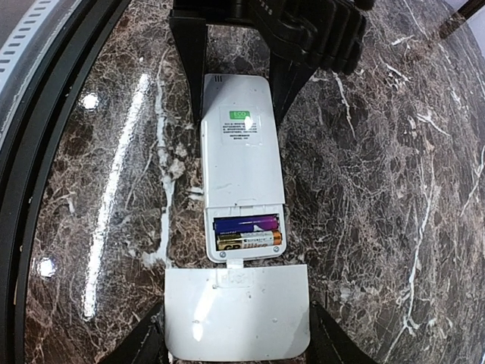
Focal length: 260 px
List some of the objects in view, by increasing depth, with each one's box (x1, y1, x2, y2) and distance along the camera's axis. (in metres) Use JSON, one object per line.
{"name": "purple battery", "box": [214, 215, 279, 234], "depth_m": 0.168}
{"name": "gold battery", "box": [217, 231, 282, 250], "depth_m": 0.168}

